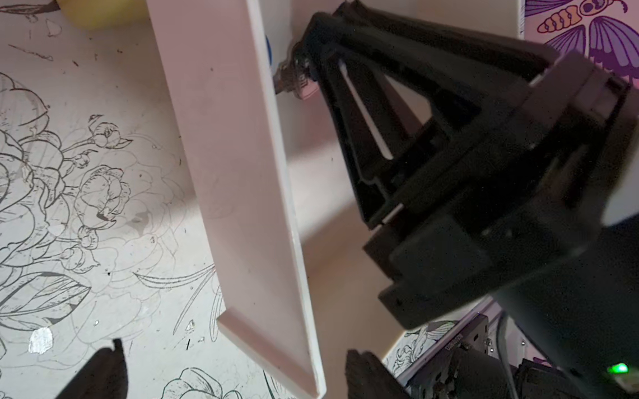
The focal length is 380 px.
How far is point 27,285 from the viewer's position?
0.16m

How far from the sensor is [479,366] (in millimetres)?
525

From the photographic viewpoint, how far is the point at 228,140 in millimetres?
110

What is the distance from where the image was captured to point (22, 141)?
14.8 centimetres

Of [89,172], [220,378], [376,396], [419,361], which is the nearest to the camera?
[376,396]

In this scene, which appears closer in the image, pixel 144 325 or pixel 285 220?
pixel 285 220

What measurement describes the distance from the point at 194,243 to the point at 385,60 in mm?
156

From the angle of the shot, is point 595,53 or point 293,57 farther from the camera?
point 595,53

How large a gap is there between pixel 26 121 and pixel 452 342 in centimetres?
53.2

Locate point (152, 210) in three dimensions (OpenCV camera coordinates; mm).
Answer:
(-96, 6, 203)

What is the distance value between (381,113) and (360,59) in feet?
0.07

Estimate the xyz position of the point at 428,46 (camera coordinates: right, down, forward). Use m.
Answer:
(0.034, -0.047, 0.129)

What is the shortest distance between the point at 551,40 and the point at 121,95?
2.305 feet

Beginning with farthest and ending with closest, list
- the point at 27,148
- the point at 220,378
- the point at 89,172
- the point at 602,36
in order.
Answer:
the point at 602,36 → the point at 220,378 → the point at 89,172 → the point at 27,148

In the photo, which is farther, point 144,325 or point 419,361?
point 419,361

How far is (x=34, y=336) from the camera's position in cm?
16.5

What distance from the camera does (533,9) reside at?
675 millimetres

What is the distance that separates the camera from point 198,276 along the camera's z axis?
0.23 metres

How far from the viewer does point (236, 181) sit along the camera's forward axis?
0.12m

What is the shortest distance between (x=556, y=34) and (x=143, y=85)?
690mm

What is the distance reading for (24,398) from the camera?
0.17m

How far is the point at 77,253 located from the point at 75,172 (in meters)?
0.04

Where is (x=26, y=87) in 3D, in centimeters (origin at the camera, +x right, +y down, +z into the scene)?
(-13.4, -4.7, 14.6)
